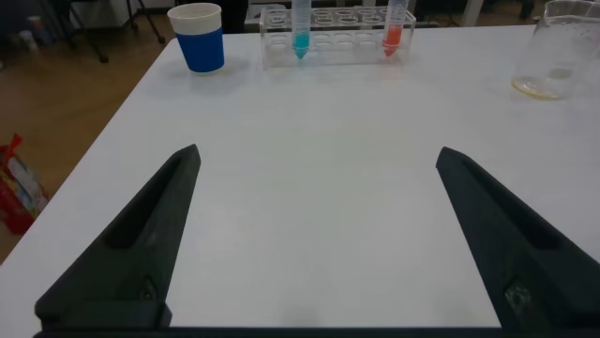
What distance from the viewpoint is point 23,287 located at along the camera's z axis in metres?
0.236

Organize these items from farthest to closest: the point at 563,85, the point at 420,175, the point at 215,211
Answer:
the point at 563,85 → the point at 420,175 → the point at 215,211

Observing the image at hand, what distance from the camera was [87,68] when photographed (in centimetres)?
219.7

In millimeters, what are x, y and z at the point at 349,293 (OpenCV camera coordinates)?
(41, 94, 228)

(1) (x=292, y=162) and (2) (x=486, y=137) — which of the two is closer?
(1) (x=292, y=162)

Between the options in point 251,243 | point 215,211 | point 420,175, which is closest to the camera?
point 251,243

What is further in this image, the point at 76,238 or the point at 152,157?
the point at 152,157

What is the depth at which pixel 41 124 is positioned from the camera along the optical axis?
66.50 inches

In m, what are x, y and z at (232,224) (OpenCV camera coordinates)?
(-0.056, 0.051, 0.275)

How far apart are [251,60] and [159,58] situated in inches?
6.51

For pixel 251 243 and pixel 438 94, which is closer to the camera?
pixel 251 243

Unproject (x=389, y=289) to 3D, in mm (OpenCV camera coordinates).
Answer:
(72, 92, 229)

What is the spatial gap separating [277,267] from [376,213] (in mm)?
104

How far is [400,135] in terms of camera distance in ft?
1.194

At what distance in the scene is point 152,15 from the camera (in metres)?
3.105

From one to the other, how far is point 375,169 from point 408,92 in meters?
0.176

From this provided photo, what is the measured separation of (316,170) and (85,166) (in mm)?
256

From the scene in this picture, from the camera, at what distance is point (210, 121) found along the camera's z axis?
0.393 meters

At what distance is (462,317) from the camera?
8.39 inches

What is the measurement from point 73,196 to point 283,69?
33.9 cm

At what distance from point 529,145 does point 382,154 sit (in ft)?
0.571

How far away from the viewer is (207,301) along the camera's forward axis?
0.740 ft

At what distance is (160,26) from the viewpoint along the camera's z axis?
9.287 ft
